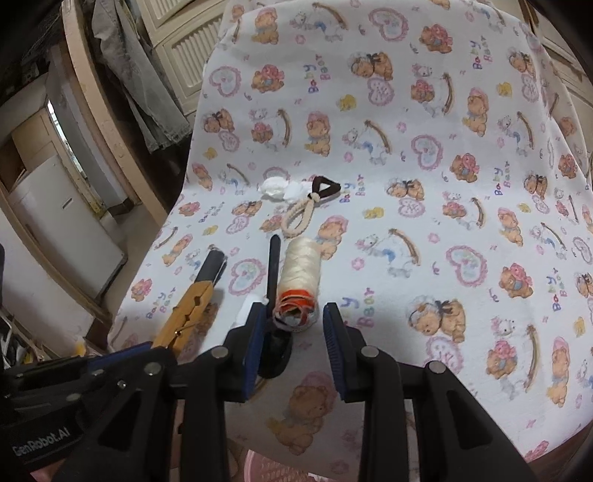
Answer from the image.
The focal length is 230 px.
How far away from the viewer does pixel x=294, y=432 sit (inches)? 3.4
Between pixel x=100, y=277 and pixel x=405, y=155, which is nearer the lens? pixel x=405, y=155
Answer this for the image: pixel x=317, y=308 closer to the camera than pixel x=429, y=154? Return a boolean. true
Find the distance between pixel x=241, y=81 and the camera. Use inches. 7.3
Please tell me the depth of pixel x=383, y=178 as seen from the camera. Use inches. 8.3
Tell me how far it is between pixel x=100, y=277 and pixel x=405, y=155. Use inches. 56.8
